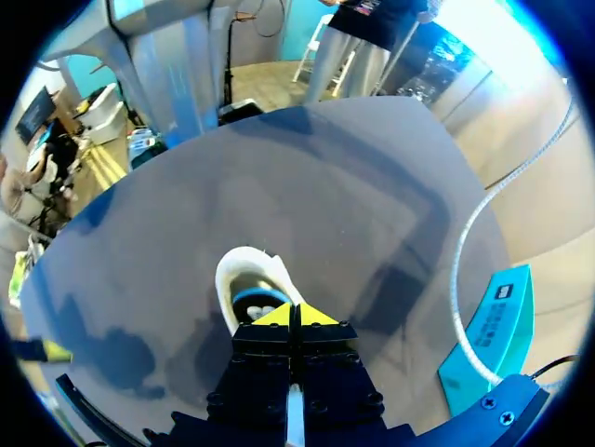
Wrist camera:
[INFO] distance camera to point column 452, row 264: 0.32 m
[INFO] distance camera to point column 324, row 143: 0.35 m
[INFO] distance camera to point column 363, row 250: 0.29 m
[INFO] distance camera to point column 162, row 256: 0.24 m
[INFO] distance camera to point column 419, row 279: 0.30 m
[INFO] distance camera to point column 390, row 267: 0.29 m
